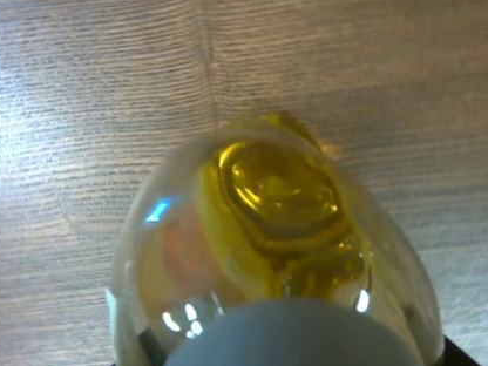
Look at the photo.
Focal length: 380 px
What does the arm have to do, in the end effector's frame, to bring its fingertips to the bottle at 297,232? Left: 1mm; down: 25mm; forward: 79mm.
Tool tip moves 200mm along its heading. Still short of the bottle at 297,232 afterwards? No.
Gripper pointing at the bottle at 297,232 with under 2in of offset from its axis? Yes.
